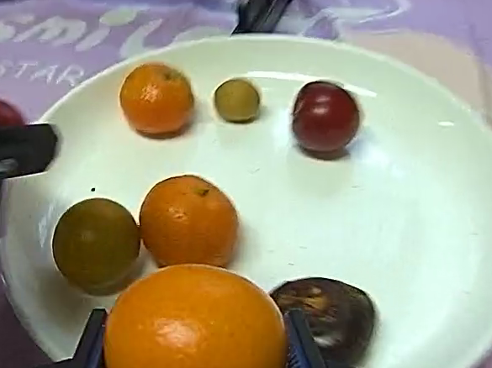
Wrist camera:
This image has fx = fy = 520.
The real width of the yellow-green fruit located at (95, 244) is roughly 3.6 centimeters.
In camera coordinates, the orange located at (193, 339) has a depth of 9.7 centimeters.
In this image, the depth of the white plate located at (417, 217) is roughly 24.5 centimeters.
